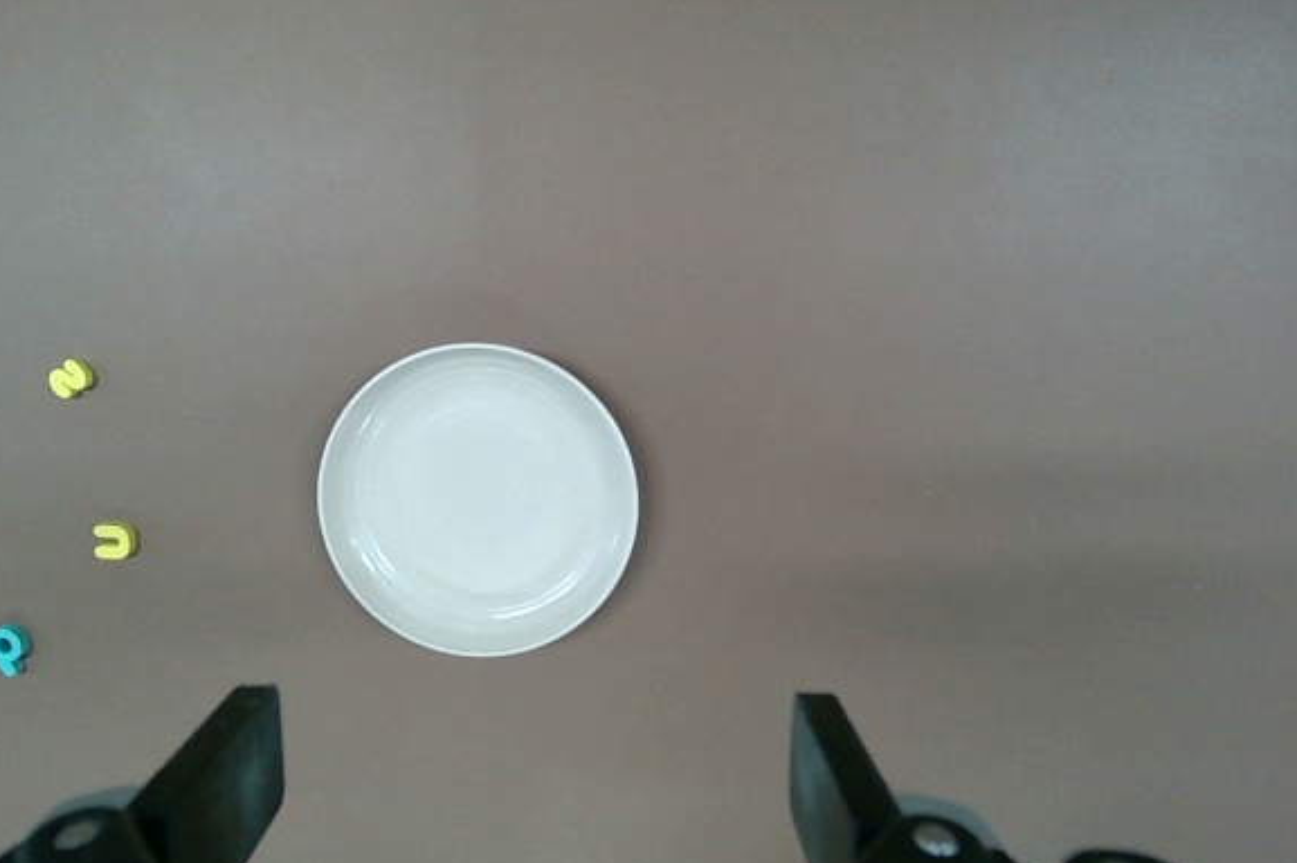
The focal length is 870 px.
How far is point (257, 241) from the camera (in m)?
0.55
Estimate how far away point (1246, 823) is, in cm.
55.9
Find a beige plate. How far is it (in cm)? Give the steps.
Location: (477, 500)
Endpoints: (318, 501), (639, 501)
Size in pixels = 639 - 318 = 321 px
Actual size: about 20.0 cm
Distance from the camera = focal length * actual size / size in pixels = 870 * 20.0 / 321 = 54.2 cm
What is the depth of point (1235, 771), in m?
0.56
